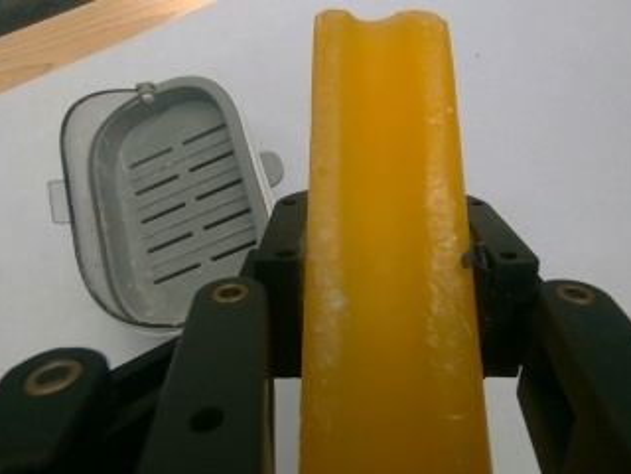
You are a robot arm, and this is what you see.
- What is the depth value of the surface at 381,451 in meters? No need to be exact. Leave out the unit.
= 0.07
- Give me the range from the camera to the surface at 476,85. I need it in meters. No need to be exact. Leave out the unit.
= 0.28
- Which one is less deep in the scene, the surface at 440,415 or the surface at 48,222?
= surface at 440,415
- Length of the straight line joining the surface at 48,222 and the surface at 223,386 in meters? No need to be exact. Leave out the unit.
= 0.24
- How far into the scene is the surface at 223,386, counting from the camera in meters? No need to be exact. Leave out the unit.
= 0.06
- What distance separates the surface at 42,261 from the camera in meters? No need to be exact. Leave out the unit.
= 0.25
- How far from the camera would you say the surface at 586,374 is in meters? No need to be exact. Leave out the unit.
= 0.05
